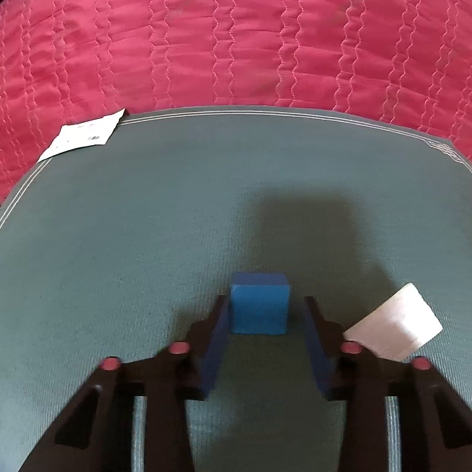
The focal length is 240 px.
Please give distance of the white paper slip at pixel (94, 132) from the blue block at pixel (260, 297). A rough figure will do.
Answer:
36 cm
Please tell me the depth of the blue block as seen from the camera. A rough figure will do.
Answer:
12 cm
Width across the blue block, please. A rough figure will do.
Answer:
3 cm
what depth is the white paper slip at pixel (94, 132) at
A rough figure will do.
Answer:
27 cm
